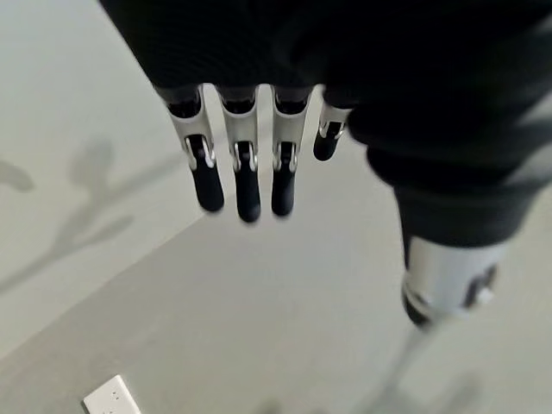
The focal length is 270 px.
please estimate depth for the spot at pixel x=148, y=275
About 51.6 cm.

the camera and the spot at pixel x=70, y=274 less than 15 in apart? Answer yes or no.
no

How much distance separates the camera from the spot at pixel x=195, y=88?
7.5 cm or so.

